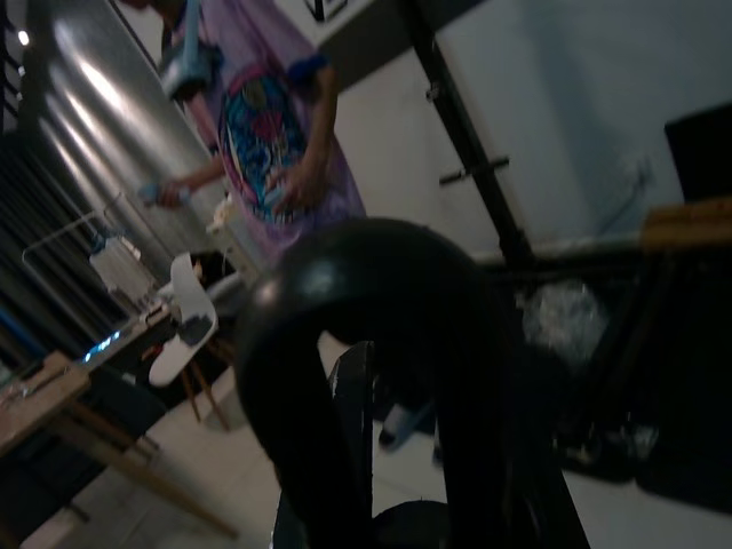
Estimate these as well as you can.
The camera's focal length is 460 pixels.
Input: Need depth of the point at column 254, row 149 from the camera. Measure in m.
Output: 1.049
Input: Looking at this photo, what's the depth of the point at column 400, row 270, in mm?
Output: 60
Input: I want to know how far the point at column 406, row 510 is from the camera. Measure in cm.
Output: 8.3
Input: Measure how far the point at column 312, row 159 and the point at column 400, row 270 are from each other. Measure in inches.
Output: 37.9
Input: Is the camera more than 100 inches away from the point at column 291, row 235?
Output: no
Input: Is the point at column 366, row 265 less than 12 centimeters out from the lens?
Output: yes
